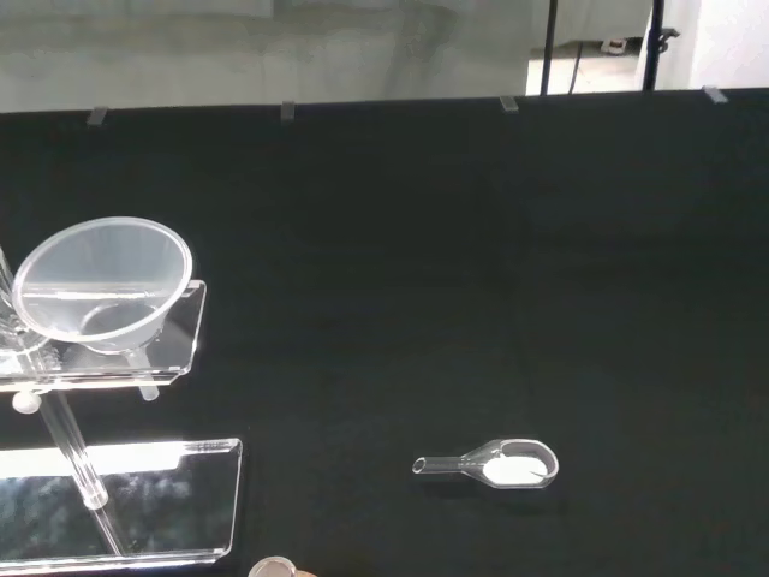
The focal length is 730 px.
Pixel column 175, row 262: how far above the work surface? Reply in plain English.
Pixel column 175, row 262 is 21.3 centimeters above the work surface.
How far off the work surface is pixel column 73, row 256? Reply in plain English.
Pixel column 73, row 256 is 20.9 centimeters above the work surface.
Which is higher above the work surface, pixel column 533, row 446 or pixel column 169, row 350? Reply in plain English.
The one that's higher is pixel column 169, row 350.
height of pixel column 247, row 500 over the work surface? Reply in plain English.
Relative to the work surface, the height of pixel column 247, row 500 is 0.0 centimeters.
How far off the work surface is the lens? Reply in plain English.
The camera is 46.7 centimeters above the work surface.
